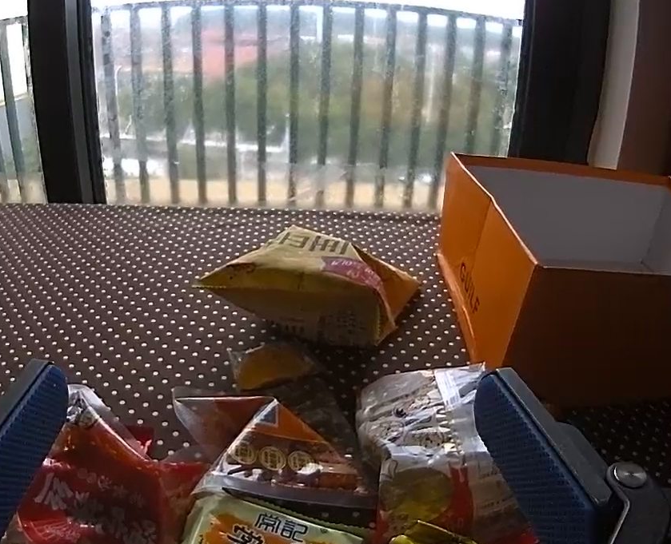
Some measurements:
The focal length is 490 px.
[request] Which is farther from the spot the photo was taken from, pixel [201, 349] or pixel [347, 25]?
[reply] Pixel [347, 25]
[request] From where this photo was taken, how far away is pixel [92, 299]?
[reply] About 15.7 in
[request] Which is farther away in this picture, pixel [84, 299] or pixel [63, 154]?
[reply] Pixel [63, 154]
[request] How far does pixel [649, 200] sit from pixel [84, 299]?
[reply] About 23.5 in
[request] Please determine how far apart pixel [347, 25] and pixel [92, 299] are.
[reply] About 20.5 in
[request] From the camera, how far is pixel [593, 35]?
[reply] About 23.8 in
